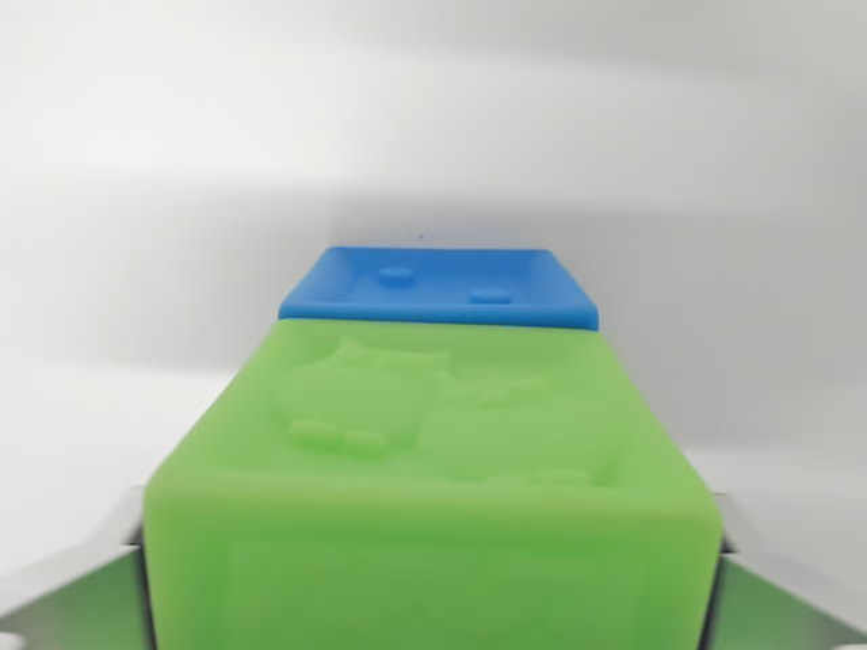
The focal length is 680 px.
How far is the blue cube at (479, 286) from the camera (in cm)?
12.9
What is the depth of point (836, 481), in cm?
17.8
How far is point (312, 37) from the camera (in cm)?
14.8
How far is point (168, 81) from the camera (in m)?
0.15
